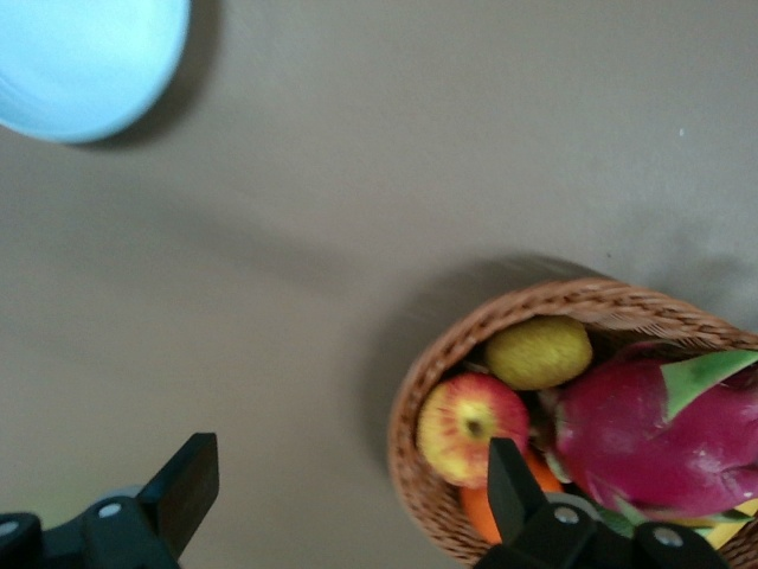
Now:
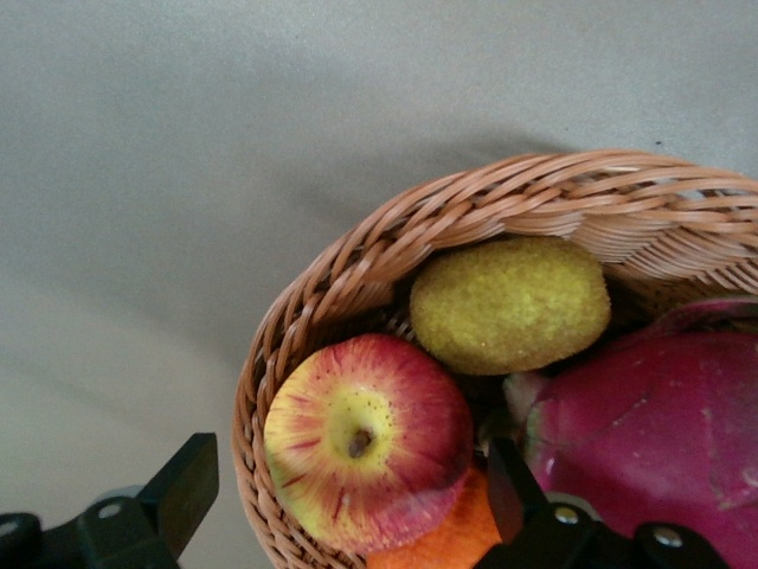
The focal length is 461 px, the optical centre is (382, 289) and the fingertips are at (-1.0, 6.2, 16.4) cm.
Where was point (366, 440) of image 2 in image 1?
[477, 427]
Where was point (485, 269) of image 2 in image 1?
[529, 336]
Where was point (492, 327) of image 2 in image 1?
[536, 366]
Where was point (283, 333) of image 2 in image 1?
[425, 377]
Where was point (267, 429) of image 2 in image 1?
[425, 427]
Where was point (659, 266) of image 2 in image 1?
[614, 325]
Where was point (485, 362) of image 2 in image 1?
[532, 383]
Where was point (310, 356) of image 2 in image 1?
[438, 386]
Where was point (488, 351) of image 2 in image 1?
[535, 378]
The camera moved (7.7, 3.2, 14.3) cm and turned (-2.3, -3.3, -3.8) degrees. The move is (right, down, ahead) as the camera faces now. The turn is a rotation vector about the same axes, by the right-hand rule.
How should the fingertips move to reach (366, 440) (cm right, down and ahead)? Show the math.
Match in image 1: (477, 427)
Lens distortion: small
With the camera's turn undone = (477, 427) rotated by (2.3, 3.3, 3.8) degrees = (495, 416)
Disparity in x = 495 - 366 = 129 px
Pixels from centre = 495 - 382 = 113 px
Depth = (focal length * move right - pixels from centre * move ahead) / disparity = (461 * 7.7 - 113 * 14.3) / 129 = (3549.7 - 1615.9) / 129 = 1933.8 / 129 = 15.0 cm
Right of the camera = (x - centre x) * depth / focal length = (366 - 382) * 15.0 / 461 = -0.5 cm
Down from the camera = (y - centre y) * depth / focal length = (440 - 289) * 15.0 / 461 = 4.9 cm
From the fingertips = (right, down, depth) - fingertips = (-0.5, 4.9, 15.0) - (-1.0, 6.2, 16.4) = (0.5, -1.3, -1.4) cm
If I closed now, would that point be between the fingertips? maybe
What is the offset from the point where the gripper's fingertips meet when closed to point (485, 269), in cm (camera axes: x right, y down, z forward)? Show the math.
Match in image 1: (529, 336)
Lens distortion: small
With the camera's turn undone = (529, 336) rotated by (2.3, 3.3, 3.8) degrees = (555, 329)
Disparity in x = 555 - 485 = 70 px
Pixels from centre = 555 - 382 = 173 px
Depth = (focal length * move right - pixels from centre * move ahead) / disparity = (461 * 7.7 - 173 * 14.3) / 70 = (3549.7 - 2473.9) / 70 = 1075.8 / 70 = 15.4 cm
Right of the camera = (x - centre x) * depth / focal length = (485 - 382) * 15.4 / 461 = 3.4 cm
Down from the camera = (y - centre y) * depth / focal length = (269 - 289) * 15.4 / 461 = -0.7 cm
From the fingertips = (right, down, depth) - fingertips = (3.4, -0.7, 15.4) - (-1.0, 6.2, 16.4) = (4.4, -6.9, -1.0) cm
If I closed now, would that point be between the fingertips? no
